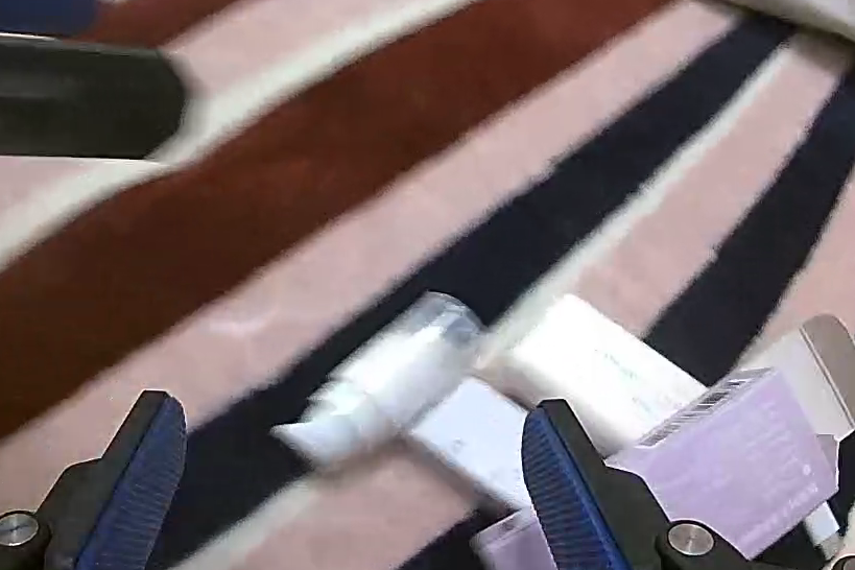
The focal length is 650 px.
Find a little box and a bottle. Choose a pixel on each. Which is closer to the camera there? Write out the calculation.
Little box: pixel (734, 472), depth ≈ 12.2 cm
Bottle: pixel (389, 378), depth ≈ 17.8 cm
Depths: 12.2 < 17.8
Answer: little box
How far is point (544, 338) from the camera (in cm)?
17.8
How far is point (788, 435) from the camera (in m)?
0.122
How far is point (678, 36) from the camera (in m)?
0.296
